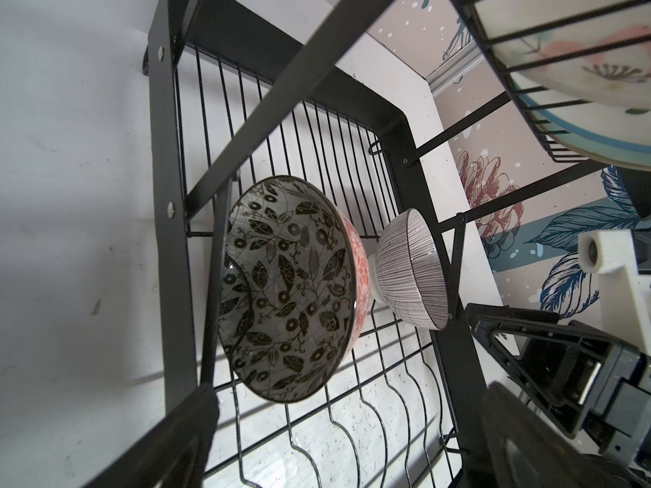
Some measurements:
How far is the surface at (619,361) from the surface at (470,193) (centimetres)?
61 centimetres

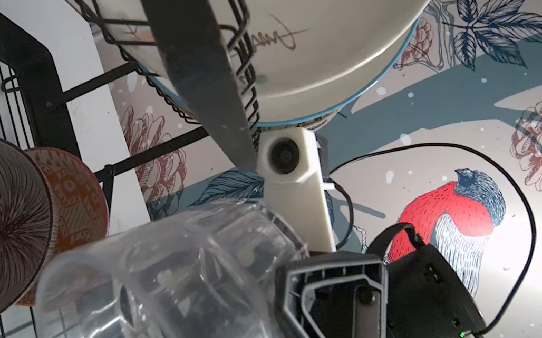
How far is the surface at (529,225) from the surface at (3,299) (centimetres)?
84 centimetres

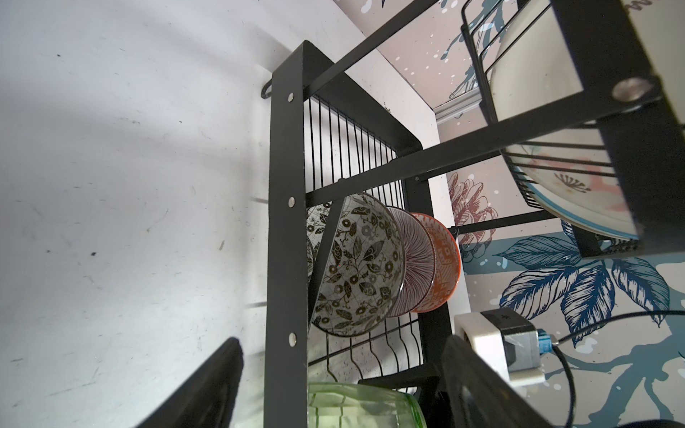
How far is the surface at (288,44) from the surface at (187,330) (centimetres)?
33 centimetres

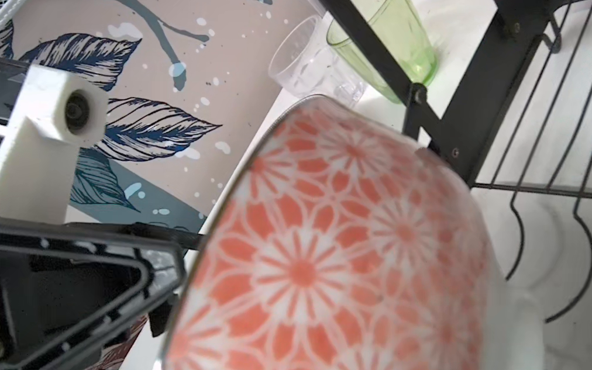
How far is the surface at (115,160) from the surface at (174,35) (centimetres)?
21 centimetres

